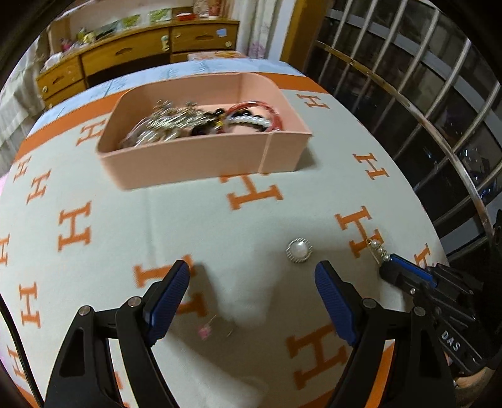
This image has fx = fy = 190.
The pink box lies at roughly 14.3 cm from the camera.
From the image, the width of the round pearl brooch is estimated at 2.1 cm.
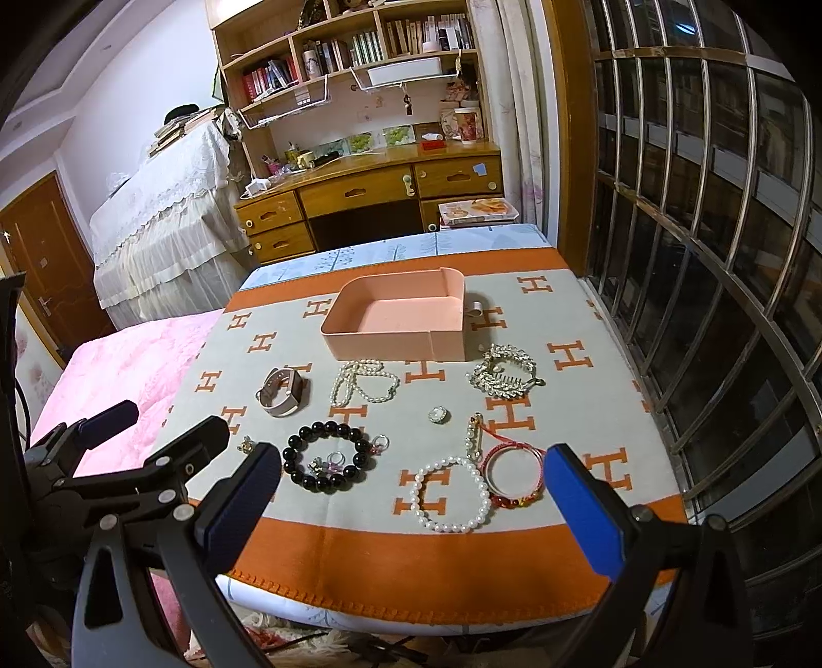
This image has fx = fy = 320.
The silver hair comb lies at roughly 33.6 cm from the camera.
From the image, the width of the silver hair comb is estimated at 6.4 cm.
